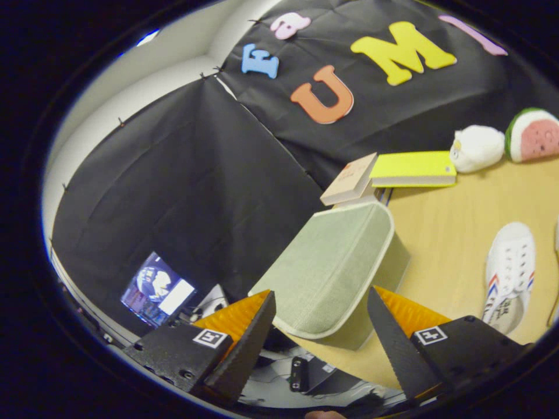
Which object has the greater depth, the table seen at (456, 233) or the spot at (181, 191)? Of the table seen at (456, 233) and the spot at (181, 191), the more remote from the camera is the spot at (181, 191).
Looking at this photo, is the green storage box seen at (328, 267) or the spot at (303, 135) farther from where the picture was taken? Of the green storage box seen at (328, 267) and the spot at (303, 135), the one farther from the camera is the spot at (303, 135).
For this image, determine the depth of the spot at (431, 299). Looking through the camera, the spot at (431, 299) is about 18.0 centimetres away.
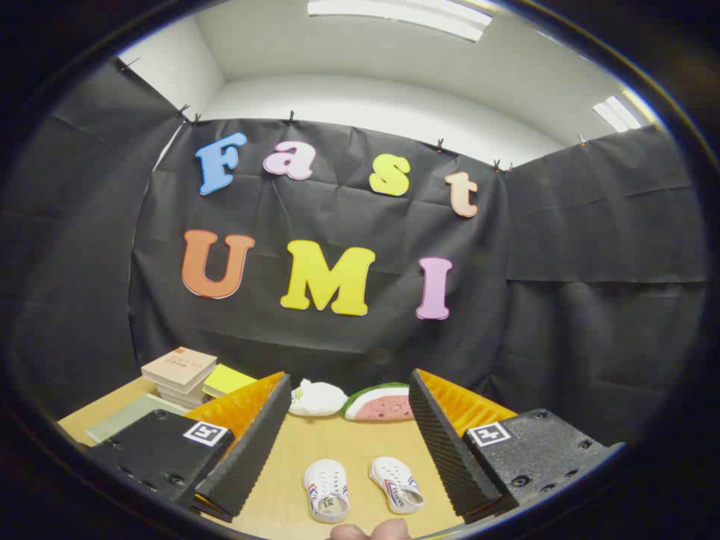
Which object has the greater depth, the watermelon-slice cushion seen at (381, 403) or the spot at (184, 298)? Of the watermelon-slice cushion seen at (381, 403) and the spot at (184, 298), the more remote from the camera is the spot at (184, 298).
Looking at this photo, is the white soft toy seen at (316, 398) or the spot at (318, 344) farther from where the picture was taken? Of the white soft toy seen at (316, 398) and the spot at (318, 344), the one farther from the camera is the spot at (318, 344).
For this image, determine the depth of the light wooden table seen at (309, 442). Looking through the camera, the light wooden table seen at (309, 442) is about 45.0 centimetres away.
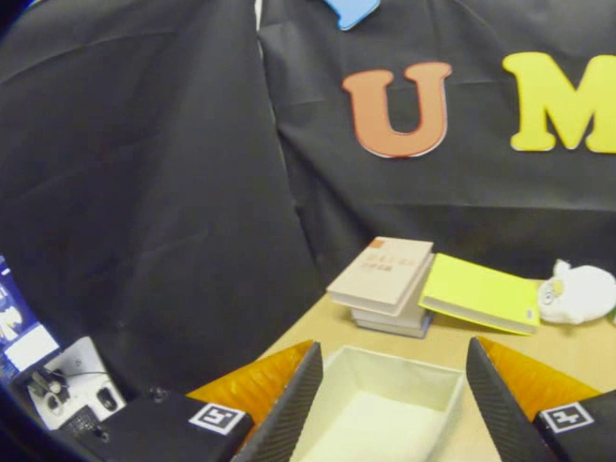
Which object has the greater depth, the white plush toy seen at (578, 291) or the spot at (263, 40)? Of the white plush toy seen at (578, 291) and the spot at (263, 40), the more remote from the camera is the spot at (263, 40).
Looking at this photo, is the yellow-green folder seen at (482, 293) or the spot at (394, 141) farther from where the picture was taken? Of the yellow-green folder seen at (482, 293) and the spot at (394, 141), the one farther from the camera is the spot at (394, 141).
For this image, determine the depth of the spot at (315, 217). Looking through the camera, the spot at (315, 217) is about 106.2 centimetres away.
